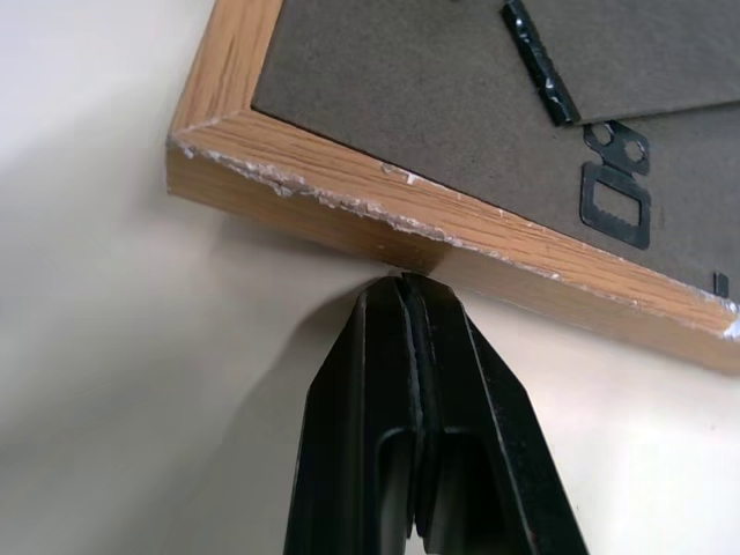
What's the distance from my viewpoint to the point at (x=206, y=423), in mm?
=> approx. 90 mm
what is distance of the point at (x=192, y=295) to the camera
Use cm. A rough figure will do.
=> approx. 9 cm
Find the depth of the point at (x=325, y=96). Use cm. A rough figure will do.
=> approx. 8 cm
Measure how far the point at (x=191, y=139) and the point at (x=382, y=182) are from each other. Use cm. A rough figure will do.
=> approx. 3 cm
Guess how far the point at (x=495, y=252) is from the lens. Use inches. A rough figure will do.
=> approx. 3 in
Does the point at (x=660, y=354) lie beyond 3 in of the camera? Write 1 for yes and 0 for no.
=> 1
